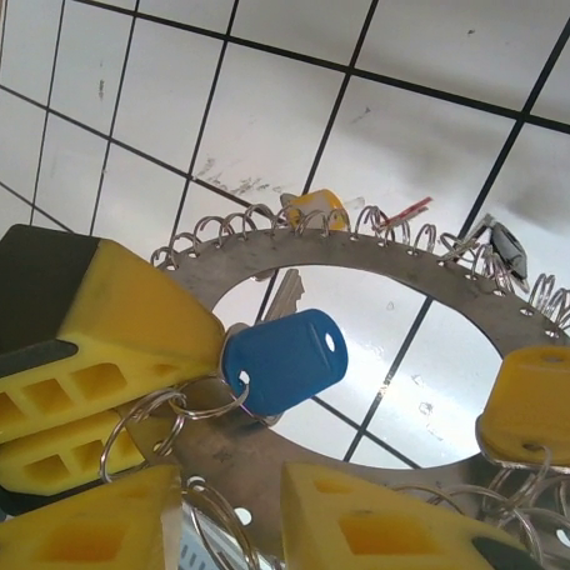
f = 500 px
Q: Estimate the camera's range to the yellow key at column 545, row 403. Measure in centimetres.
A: 12 centimetres
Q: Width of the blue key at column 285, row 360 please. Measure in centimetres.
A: 2 centimetres
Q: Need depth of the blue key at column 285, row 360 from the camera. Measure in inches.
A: 5 inches
